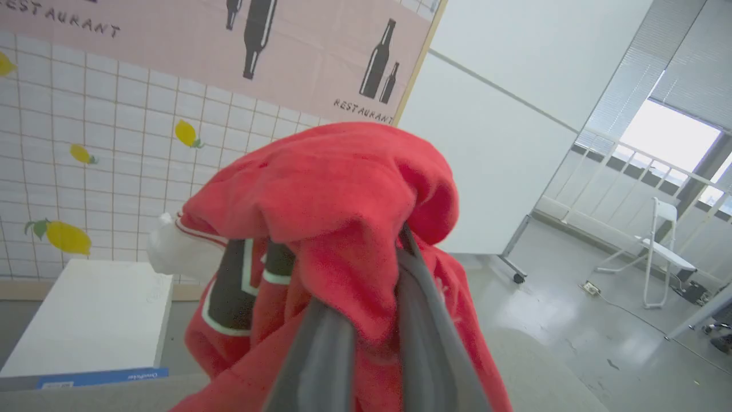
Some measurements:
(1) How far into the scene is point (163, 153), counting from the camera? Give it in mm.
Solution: About 595 millimetres from the camera.
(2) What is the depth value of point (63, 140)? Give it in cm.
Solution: I'd say 51.3 centimetres.
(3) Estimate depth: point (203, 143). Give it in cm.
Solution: The camera is 61.7 centimetres from point (203, 143).
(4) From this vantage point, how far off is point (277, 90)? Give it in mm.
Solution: Approximately 623 millimetres.
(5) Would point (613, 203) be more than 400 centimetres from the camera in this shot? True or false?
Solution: false
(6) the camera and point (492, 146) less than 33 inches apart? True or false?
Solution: false
